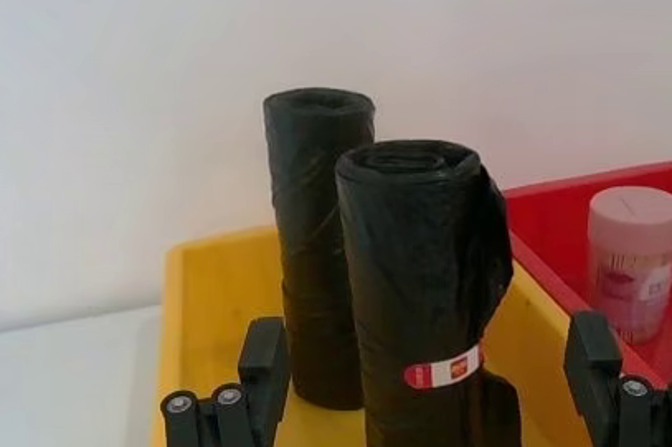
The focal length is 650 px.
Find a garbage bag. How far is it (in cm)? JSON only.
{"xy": [421, 208], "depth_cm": 20.0}
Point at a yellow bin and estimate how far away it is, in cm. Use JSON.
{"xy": [220, 279], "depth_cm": 41.8}
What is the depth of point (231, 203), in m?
0.448
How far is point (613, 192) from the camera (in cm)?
39.5
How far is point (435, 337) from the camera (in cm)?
22.5
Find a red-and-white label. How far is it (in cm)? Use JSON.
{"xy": [440, 373], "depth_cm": 23.4}
